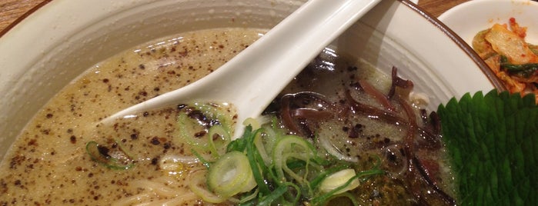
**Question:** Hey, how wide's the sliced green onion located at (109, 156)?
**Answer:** The width across the sliced green onion located at (109, 156) works out to 0.9 centimeters.

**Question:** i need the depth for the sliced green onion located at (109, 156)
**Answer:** In this image, the depth of the sliced green onion located at (109, 156) is roughly 26.5 centimeters.

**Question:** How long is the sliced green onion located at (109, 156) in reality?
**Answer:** Lengthwise, the sliced green onion located at (109, 156) comes in at around 1.9 centimeters.

